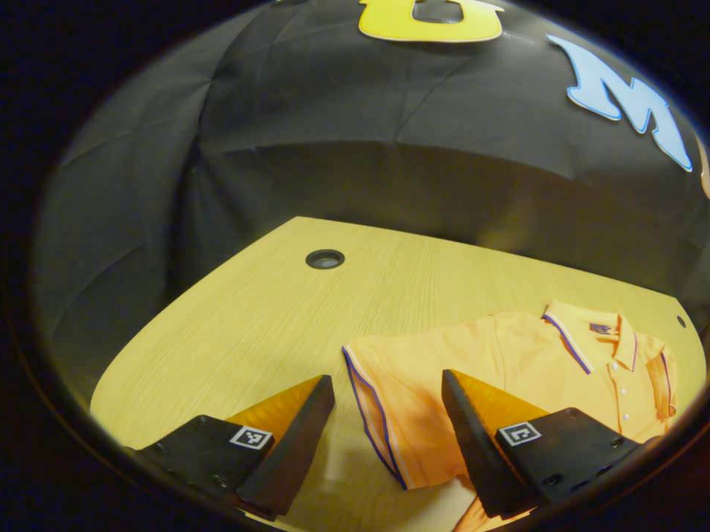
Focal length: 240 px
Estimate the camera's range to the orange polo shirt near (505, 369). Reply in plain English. I'd say 149 mm.
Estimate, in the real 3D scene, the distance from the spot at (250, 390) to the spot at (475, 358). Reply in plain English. 195 mm
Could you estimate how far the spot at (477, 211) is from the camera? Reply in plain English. The spot at (477, 211) sits about 353 mm away.
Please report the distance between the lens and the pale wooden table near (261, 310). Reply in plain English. It's roughly 238 mm from the lens.
